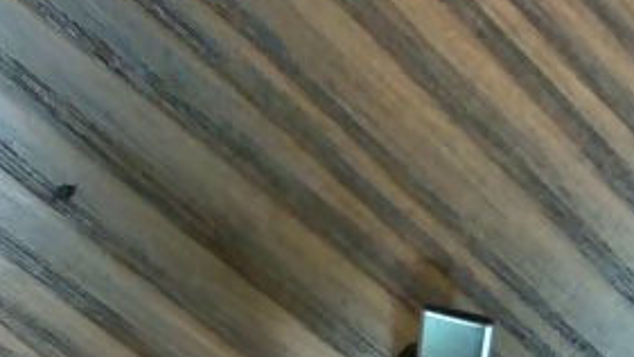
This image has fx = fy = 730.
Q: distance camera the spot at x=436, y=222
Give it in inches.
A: about 3.1 in
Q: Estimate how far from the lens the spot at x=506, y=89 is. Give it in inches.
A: about 2.9 in
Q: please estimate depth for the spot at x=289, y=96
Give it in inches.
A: about 3.0 in
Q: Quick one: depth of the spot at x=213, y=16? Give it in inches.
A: about 3.0 in
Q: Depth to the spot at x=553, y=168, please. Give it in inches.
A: about 3.0 in
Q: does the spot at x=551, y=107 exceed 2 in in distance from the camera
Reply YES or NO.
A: YES
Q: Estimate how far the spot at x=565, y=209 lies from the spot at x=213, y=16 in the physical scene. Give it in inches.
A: about 1.6 in
